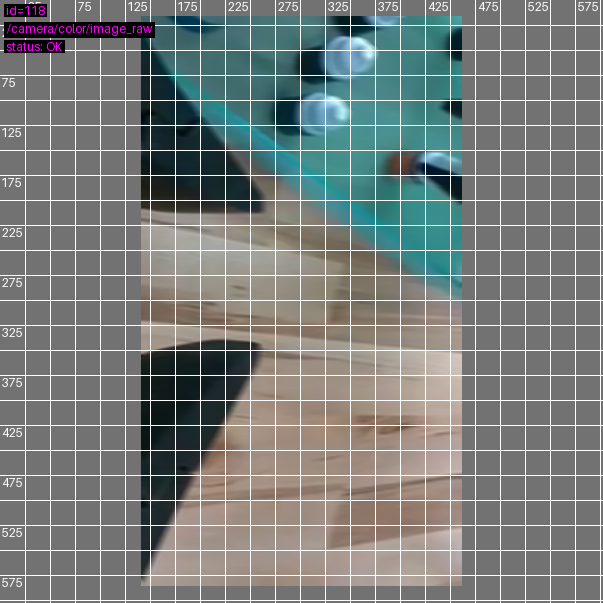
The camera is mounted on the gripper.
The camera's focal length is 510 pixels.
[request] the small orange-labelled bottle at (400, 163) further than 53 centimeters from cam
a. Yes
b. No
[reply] b
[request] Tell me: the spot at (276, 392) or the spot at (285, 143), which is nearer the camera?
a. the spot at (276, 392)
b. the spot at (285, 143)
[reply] b
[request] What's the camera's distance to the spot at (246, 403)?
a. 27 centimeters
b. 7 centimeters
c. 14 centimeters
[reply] a
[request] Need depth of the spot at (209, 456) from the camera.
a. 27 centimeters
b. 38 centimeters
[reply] a
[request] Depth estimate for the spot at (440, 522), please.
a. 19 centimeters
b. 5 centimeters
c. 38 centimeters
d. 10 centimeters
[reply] c
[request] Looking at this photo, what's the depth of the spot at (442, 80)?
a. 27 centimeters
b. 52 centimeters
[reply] a
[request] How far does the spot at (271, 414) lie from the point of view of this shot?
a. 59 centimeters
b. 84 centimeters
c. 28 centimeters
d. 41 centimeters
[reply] c
